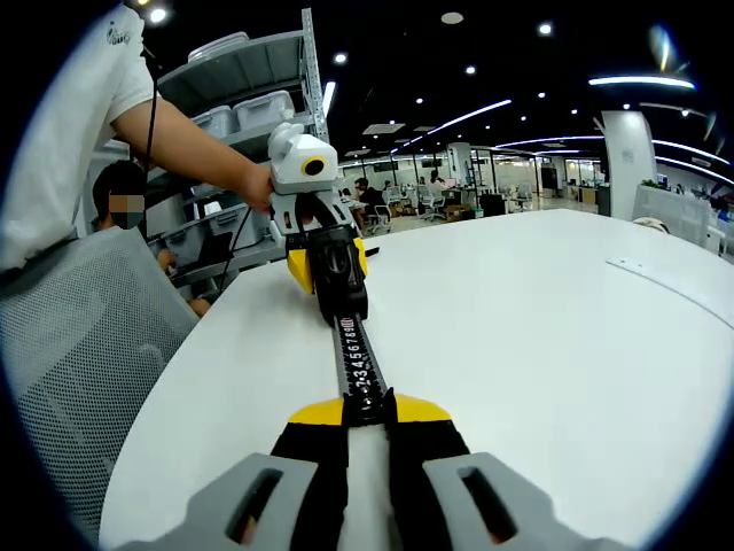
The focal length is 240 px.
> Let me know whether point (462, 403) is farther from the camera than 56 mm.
yes
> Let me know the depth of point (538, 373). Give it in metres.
Somewhere near 0.116 m.
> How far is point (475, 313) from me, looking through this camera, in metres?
It's 0.196 m away.
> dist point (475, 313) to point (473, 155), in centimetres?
approx 631.0 cm
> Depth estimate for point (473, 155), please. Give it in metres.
Roughly 5.038 m from the viewpoint.
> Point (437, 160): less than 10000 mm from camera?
yes
